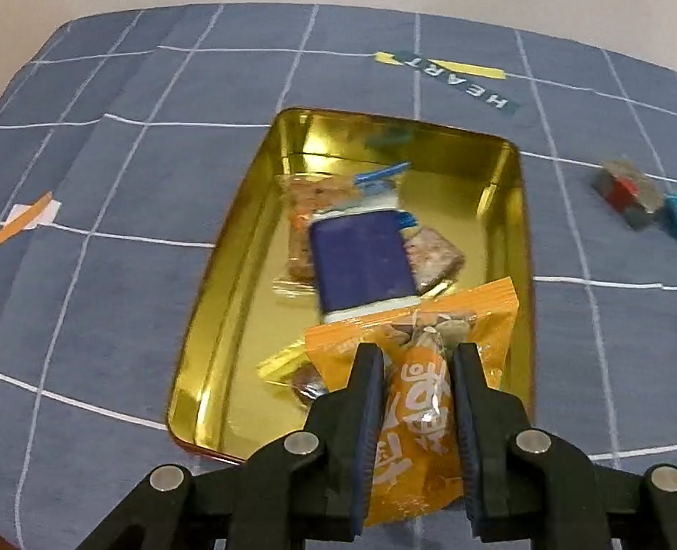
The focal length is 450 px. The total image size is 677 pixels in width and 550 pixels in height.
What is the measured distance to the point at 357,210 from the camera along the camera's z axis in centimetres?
27.0

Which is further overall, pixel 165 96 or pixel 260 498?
pixel 165 96

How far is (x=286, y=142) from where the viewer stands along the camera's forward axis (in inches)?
12.85

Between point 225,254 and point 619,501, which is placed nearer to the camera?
point 619,501

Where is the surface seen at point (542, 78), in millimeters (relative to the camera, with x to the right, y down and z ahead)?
(216, -214, 414)

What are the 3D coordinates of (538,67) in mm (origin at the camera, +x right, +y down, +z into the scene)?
(217, -234, 424)

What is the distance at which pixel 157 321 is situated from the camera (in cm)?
27.8

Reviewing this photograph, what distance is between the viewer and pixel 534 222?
0.314 meters

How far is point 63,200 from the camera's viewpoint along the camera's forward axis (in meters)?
0.325

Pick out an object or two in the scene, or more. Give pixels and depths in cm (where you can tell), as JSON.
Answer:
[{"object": "orange packet", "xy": [421, 404]}, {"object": "blue bar", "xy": [360, 266], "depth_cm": 25.1}, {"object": "gold tin", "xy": [218, 302], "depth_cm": 25.6}]

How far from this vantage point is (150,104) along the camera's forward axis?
1.278 ft

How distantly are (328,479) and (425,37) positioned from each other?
1.616 ft

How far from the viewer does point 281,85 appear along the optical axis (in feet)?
1.312

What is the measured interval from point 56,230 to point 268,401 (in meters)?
0.226

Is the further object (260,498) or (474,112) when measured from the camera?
(474,112)

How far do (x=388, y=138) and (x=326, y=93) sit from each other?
0.116 meters

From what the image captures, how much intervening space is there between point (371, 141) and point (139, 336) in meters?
0.212

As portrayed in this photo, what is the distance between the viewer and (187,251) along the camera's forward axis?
0.304 meters
